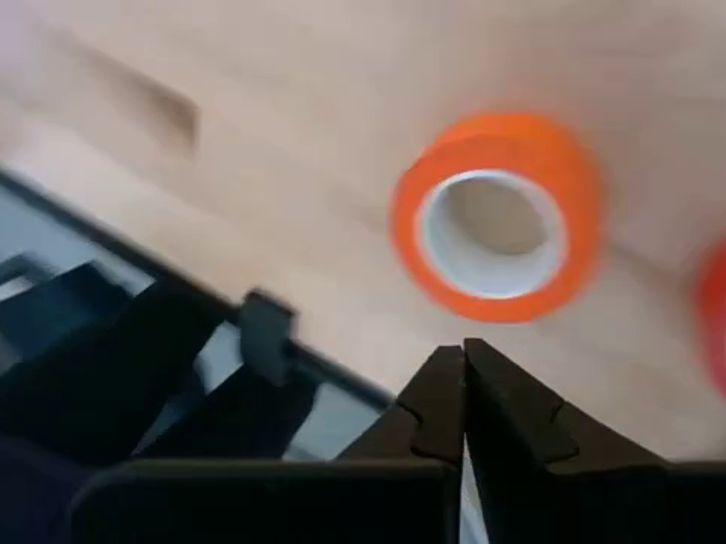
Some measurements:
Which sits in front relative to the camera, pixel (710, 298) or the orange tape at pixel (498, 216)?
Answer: Pixel (710, 298)
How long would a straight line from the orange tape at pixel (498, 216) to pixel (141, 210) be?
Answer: 169 mm
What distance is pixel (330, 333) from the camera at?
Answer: 232 mm
